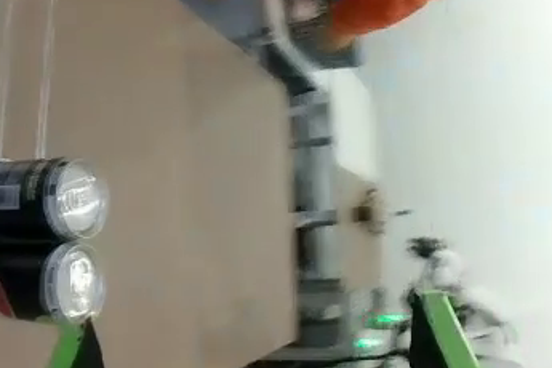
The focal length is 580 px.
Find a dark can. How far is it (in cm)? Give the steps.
Position in the image: (47, 200)
Edges: (41, 160), (41, 239)
Apparent span = 239 - 160 = 79 px
Physical span ≈ 5.3 cm
Distance from the camera = focal length · physical span / apparent span = 580 · 5.3 / 79 = 38.9 cm
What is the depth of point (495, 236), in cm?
414.1
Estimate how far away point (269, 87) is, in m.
1.268
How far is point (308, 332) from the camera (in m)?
2.973
